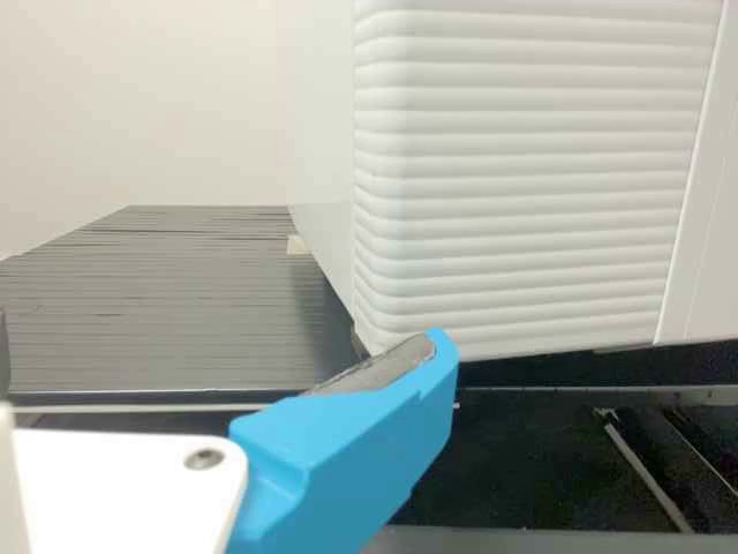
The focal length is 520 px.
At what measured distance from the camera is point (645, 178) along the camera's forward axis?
0.200m

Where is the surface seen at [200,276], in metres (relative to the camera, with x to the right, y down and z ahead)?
(-0.149, 0.000, 0.461)

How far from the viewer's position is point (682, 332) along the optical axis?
227 mm

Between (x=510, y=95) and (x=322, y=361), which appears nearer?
(x=510, y=95)

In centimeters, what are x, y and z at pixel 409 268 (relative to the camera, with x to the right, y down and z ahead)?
(1.6, -0.3, 19.6)

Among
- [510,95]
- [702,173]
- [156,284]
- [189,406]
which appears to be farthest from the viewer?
[156,284]

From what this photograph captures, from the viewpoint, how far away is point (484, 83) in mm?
178

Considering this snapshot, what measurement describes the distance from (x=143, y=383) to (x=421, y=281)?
0.172 m

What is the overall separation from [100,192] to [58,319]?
0.518m

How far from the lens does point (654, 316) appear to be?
0.223 metres

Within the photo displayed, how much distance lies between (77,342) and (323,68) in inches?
8.93

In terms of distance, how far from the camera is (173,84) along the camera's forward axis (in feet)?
2.516

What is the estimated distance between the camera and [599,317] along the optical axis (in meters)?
0.218

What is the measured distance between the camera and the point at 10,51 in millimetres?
748

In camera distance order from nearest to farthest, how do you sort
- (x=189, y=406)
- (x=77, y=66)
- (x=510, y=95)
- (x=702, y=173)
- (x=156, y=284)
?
(x=510, y=95)
(x=702, y=173)
(x=189, y=406)
(x=156, y=284)
(x=77, y=66)

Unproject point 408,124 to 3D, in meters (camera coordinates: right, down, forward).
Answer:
(0.014, -0.052, 0.177)

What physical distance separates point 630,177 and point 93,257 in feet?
1.611

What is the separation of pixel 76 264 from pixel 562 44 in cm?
47.3

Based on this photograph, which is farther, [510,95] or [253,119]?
[253,119]

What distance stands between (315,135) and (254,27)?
52.2cm

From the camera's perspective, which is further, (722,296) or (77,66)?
(77,66)

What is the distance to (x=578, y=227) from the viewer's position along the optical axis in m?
0.203

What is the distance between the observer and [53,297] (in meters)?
0.412
